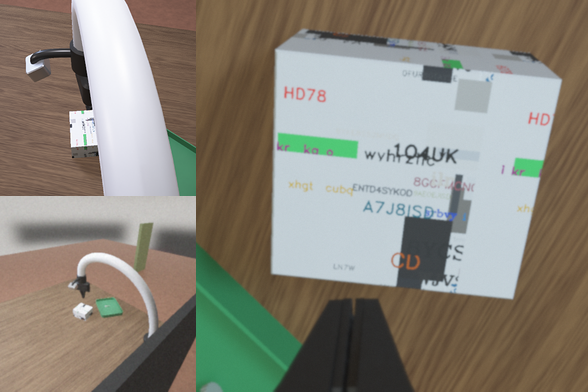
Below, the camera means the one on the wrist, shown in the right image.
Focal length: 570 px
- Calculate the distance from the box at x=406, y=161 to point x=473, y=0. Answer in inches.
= 3.0
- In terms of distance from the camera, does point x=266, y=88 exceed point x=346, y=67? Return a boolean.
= True
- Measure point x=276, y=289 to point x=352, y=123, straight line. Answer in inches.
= 4.9
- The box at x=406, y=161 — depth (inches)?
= 7.8
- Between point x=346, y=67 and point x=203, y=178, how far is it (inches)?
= 4.3
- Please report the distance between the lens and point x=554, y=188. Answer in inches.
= 10.1
